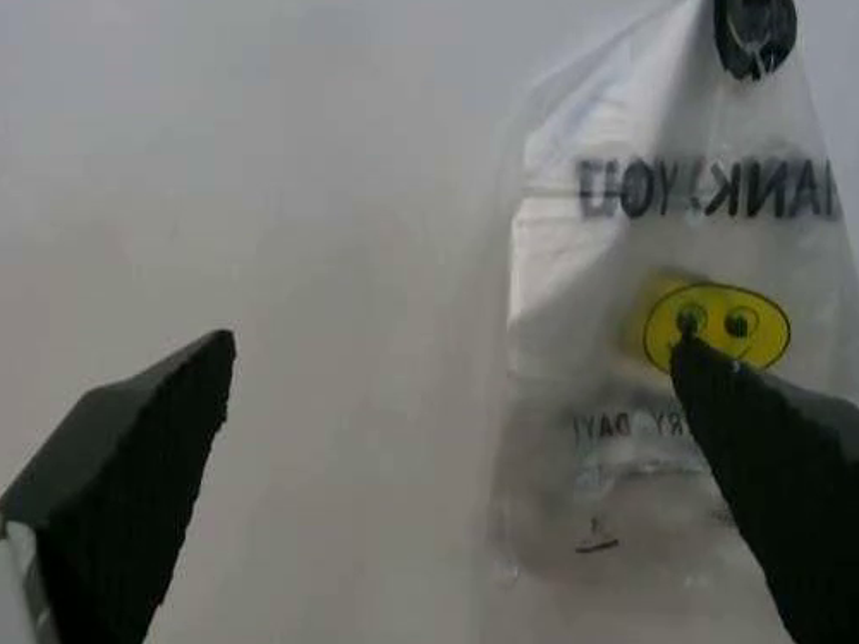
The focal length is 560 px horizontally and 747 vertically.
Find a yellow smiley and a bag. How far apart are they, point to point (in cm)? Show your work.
Yellow smiley: pixel (734, 320), depth ≈ 43.1 cm
Bag: pixel (676, 201), depth ≈ 41.5 cm
Gap across the image ≈ 8.5 cm
Depth gap = 43.1 − 41.5 = 1.6 cm
Straight-line distance = √(gap across the image² + depth gap²) = √(8.5² + 1.6²) = 8.6 cm
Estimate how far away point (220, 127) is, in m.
0.40
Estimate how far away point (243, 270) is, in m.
0.43
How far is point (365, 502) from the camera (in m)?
0.50
